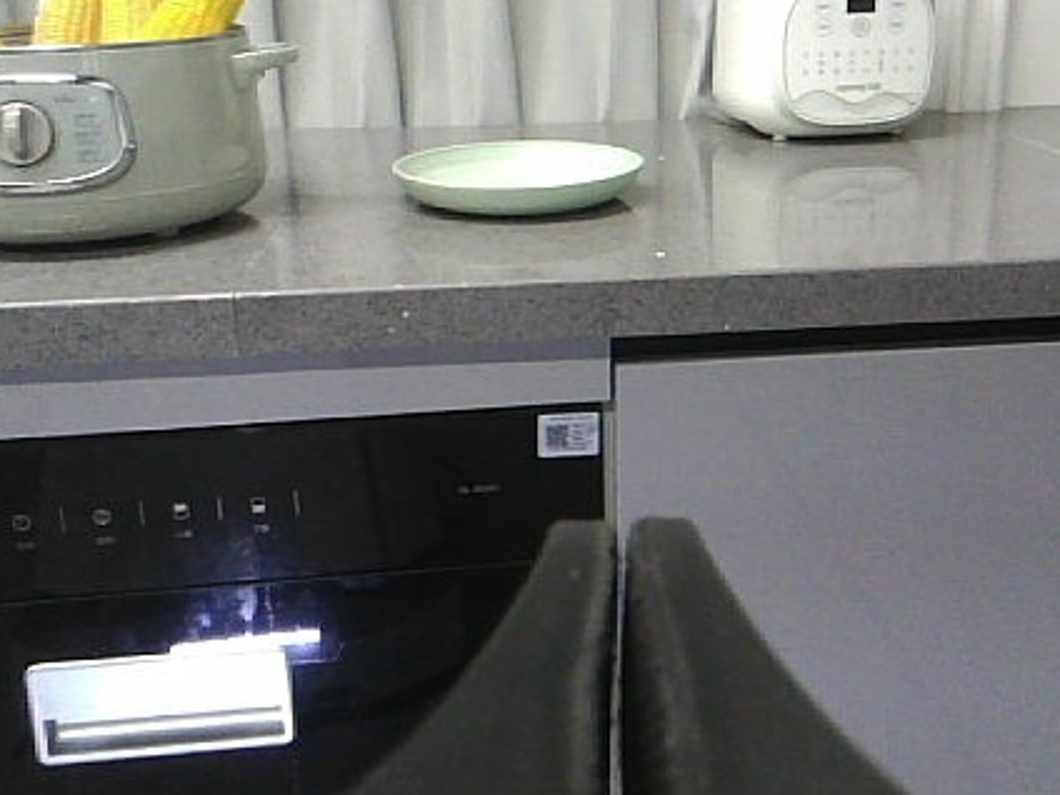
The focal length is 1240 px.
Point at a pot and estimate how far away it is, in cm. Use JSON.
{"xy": [21, 141], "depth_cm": 76.1}
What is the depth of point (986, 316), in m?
0.787
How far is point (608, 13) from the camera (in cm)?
130.9
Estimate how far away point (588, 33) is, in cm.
132.8
